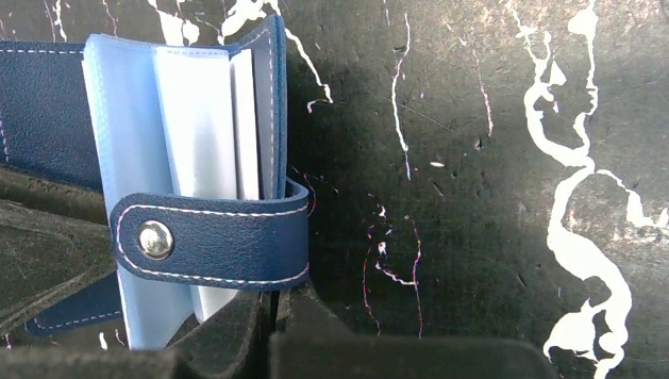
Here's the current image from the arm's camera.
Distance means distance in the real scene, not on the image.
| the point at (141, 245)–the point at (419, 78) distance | 103 millimeters |
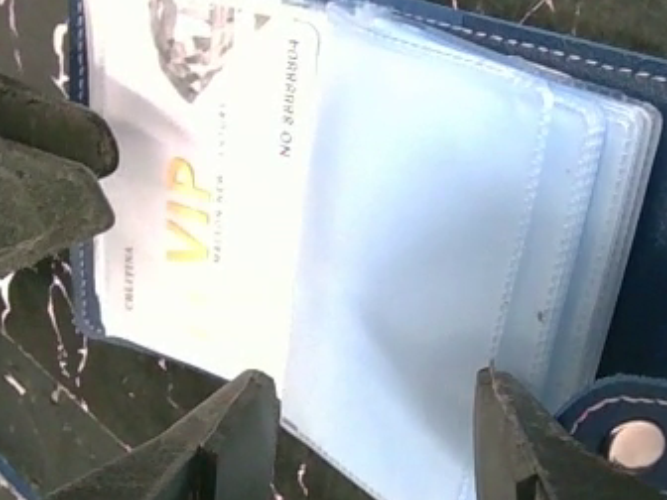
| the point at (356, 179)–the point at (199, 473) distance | 82 millimeters |
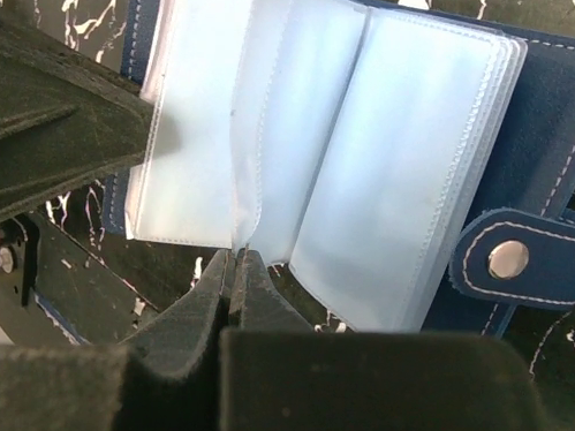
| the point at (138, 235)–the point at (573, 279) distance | 129 millimeters |
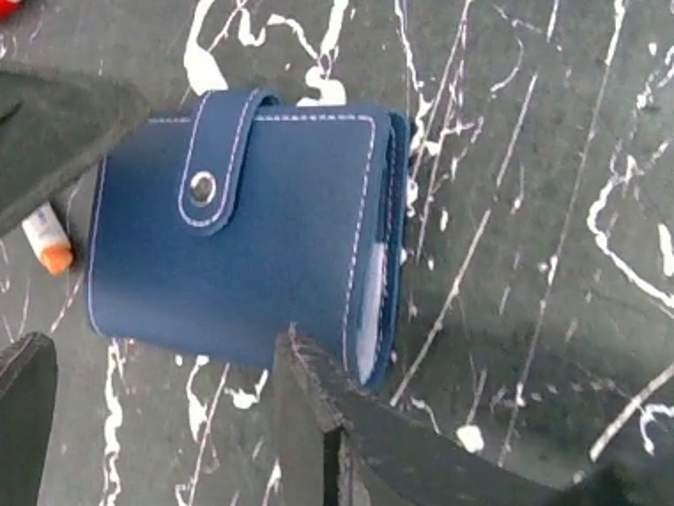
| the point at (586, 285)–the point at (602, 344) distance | 14 millimeters |
